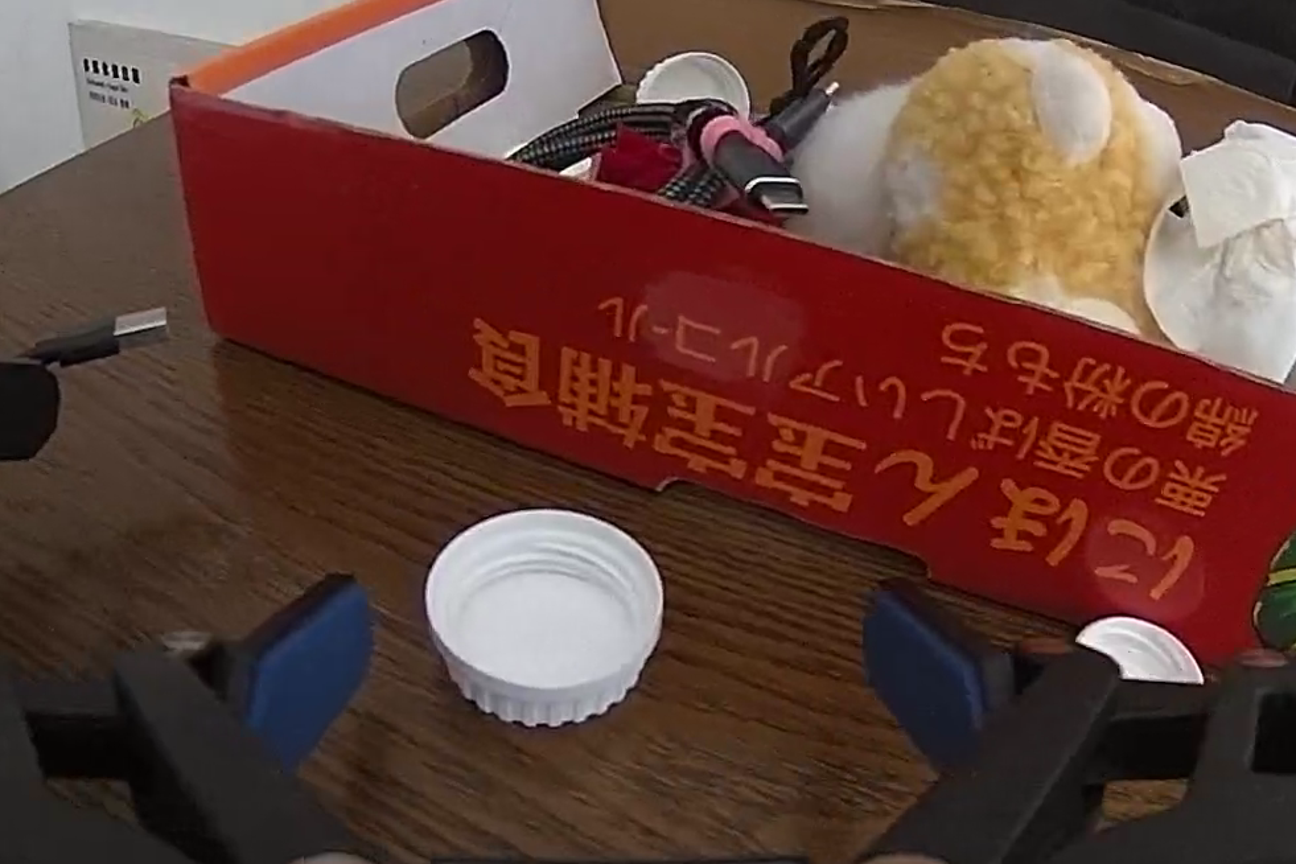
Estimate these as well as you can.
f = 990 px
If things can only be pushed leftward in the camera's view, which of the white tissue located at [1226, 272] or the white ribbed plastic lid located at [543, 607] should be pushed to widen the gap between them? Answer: The white ribbed plastic lid
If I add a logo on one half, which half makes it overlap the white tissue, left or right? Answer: Right
